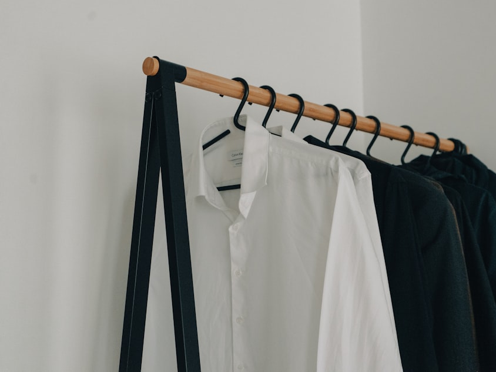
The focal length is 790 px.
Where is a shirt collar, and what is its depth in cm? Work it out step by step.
Pixel: (248, 166)
Endpoints: (208, 201), (257, 123)
Size in pixels = √((257 - 208)² + (201 - 123)²) = 92 px
True size ≈ 15.7 cm
Distance = focal length · true size / size in pixels = 790 · 15.7 / 92 = 134.8 cm
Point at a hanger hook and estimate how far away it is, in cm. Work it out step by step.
Pixel: (242, 103)
Endpoints: (238, 128), (244, 79)
Size in pixels = √((244 - 238)² + (128 - 79)²) = 49 px
True size ≈ 8.3 cm
Distance = focal length · true size / size in pixels = 790 · 8.3 / 49 = 133.8 cm
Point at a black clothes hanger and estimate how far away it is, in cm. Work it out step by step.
Pixel: (228, 131)
Endpoints: (218, 190), (242, 78)
Size in pixels = √((242 - 218)² + (190 - 78)²) = 115 px
True size ≈ 20.8 cm
Distance = focal length · true size / size in pixels = 790 · 20.8 / 115 = 142.9 cm
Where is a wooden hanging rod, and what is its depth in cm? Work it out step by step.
Pixel: (293, 104)
Endpoints: (143, 64), (453, 148)
Size in pixels = √((453 - 143)² + (148 - 64)²) = 321 px
True size ≈ 57.2 cm
Distance = focal length · true size / size in pixels = 790 · 57.2 / 321 = 140.8 cm
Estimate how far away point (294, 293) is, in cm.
128.9
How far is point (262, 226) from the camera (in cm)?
136.0
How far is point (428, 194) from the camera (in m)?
1.389
